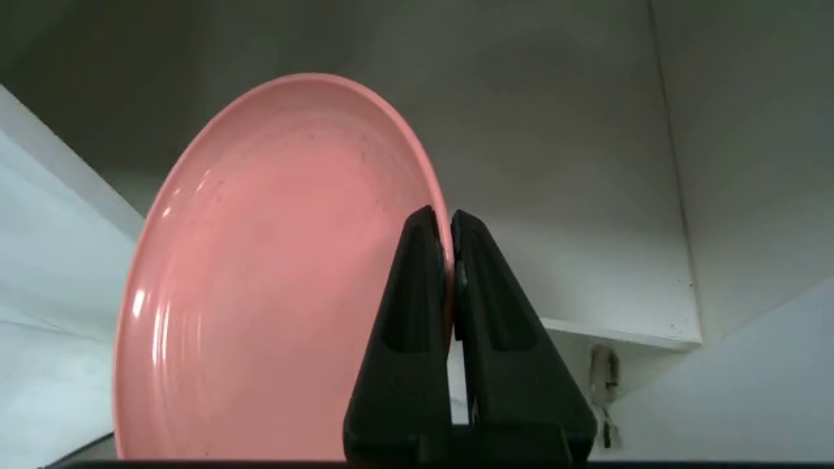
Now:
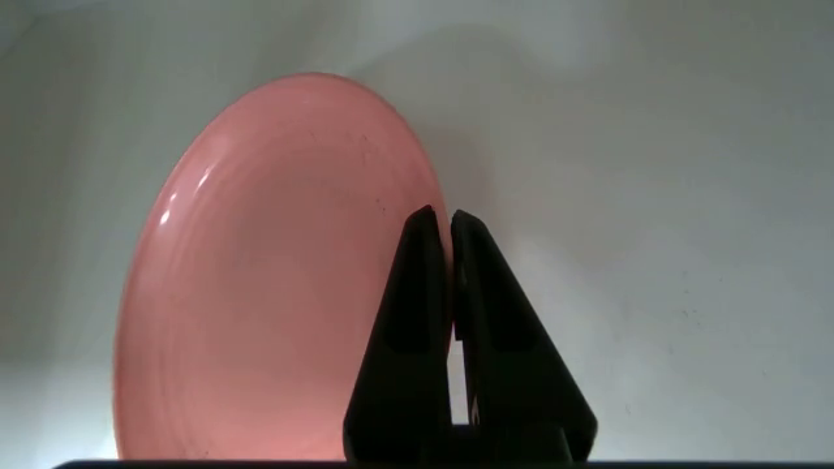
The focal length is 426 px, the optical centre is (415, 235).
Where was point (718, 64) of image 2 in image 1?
[567, 97]
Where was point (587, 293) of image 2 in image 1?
[485, 173]
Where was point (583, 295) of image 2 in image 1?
[484, 173]
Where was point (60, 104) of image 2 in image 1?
[206, 32]
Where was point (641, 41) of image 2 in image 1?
[541, 79]
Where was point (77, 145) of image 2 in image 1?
[220, 60]
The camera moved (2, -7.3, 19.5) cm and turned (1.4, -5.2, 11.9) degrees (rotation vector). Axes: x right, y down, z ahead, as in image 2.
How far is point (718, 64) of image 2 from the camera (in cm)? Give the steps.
Same point in image 1: (567, 97)
Lens distortion: small
Corrected for the turn = (567, 97) rotated by (-1.4, 5.2, -11.9) degrees = (578, 71)
Disparity in x = 578 - 718 = -140 px
Pixels from centre = 578 - 415 = 163 px
Depth = (focal length · move right - pixels from centre · move ahead) / disparity = (426 · 2 - 163 · 19.5) / (-140) = (852 - 3178.5) / (-140) = -2326.5 / (-140) = 16.6 cm
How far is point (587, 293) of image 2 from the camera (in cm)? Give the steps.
Same point in image 1: (485, 173)
Lens distortion: small
Corrected for the turn = (485, 173) rotated by (-1.4, 5.2, -11.9) degrees = (511, 165)
Disparity in y = 165 - 293 = -128 px
Pixels from centre = 165 - 235 = -70 px
Depth = (focal length · move down - pixels from centre · move ahead) / disparity = (426 · (-7.3) - (-70) · 19.5) / (-128) = (-3109.8 - (-1365)) / (-128) = -1744.8 / (-128) = 13.6 cm
